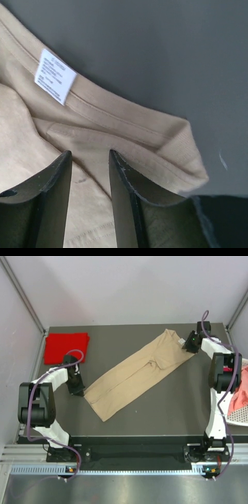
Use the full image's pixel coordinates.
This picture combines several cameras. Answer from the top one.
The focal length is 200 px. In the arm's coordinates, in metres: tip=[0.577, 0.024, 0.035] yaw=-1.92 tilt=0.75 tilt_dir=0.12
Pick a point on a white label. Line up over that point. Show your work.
White label: at (55, 75)
Going straight down, the gripper lands at: (92, 151)
Gap right in the image ≈ -0.022 m
Gap up in the image ≈ 0.056 m
Image right, in the arm's axes = (cos(yaw), sin(yaw)) = (cos(-1.92), sin(-1.92)) = (-0.342, -0.940)
Image up, in the arm's axes = (-sin(yaw), cos(yaw)) = (0.940, -0.342)
Move = gap right × image right + gap up × image up = -0.022 × (-0.342, -0.940) + 0.056 × (0.940, -0.342) = (0.060, 0.002) m
Goal = tip + move = (0.577, 0.024) + (0.060, 0.002) = (0.637, 0.026) m
Distance to move = √(0.060² + 0.002²) = 0.060 m
Already lined up (within 0.02 m)? 0.060 ≥ 0.02, so no
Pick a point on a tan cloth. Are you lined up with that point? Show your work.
Tan cloth: at (6, 129)
Going straight down, the gripper lands at: (92, 151)
Gap right in the image ≈ -0.077 m
Gap up in the image ≈ 0.012 m
Image right, in the arm's axes = (cos(yaw), sin(yaw)) = (cos(-1.92), sin(-1.92)) = (-0.342, -0.940)
Image up, in the arm's axes = (-sin(yaw), cos(yaw)) = (0.940, -0.342)
Move = gap right × image right + gap up × image up = -0.077 × (-0.342, -0.940) + 0.012 × (0.940, -0.342) = (0.038, 0.068) m
Goal = tip + move = (0.577, 0.024) + (0.038, 0.068) = (0.615, 0.092) m
Distance to move = √(0.038² + 0.068²) = 0.078 m
Lined up (within 0.02 m)? 0.078 ≥ 0.02, so no
